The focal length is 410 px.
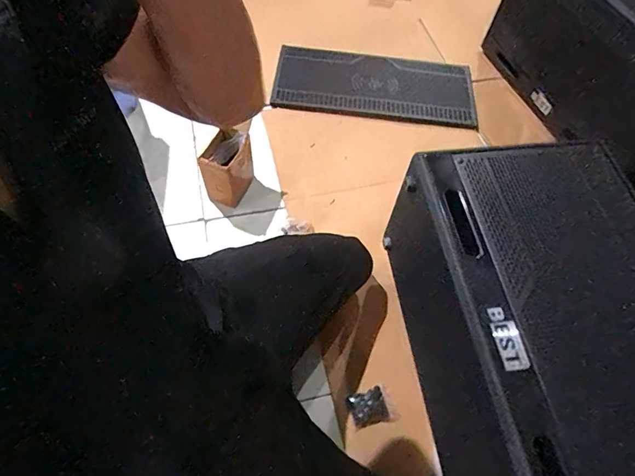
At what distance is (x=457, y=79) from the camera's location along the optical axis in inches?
42.42

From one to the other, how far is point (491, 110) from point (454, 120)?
12.3 cm

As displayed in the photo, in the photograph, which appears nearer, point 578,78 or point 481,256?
point 481,256

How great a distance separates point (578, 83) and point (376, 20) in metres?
0.623

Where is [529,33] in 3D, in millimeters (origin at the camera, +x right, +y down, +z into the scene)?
(516, -498, 996)

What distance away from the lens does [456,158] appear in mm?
588

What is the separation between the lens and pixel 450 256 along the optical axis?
506mm

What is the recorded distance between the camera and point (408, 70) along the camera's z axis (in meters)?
1.107

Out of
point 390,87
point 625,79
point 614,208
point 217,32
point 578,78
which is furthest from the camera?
point 390,87

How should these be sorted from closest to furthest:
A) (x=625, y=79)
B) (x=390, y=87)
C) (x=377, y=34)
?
(x=625, y=79) < (x=390, y=87) < (x=377, y=34)

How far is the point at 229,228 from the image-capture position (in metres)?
0.870

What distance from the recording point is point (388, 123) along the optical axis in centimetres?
101.4

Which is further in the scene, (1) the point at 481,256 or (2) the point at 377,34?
(2) the point at 377,34

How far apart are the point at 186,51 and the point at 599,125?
37.13 inches

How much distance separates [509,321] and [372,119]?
672 millimetres

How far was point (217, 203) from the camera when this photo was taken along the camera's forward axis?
0.871 meters

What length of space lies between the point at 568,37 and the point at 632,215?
59.6 cm

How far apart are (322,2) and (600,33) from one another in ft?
3.056

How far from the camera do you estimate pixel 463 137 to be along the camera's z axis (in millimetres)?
984

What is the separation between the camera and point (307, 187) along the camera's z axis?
92.7cm

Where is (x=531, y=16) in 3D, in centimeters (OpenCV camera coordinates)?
(51.0, -52.9, 97.6)

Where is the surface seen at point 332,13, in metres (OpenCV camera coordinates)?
(0.050, -0.773, 1.411)

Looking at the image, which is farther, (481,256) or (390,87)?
(390,87)
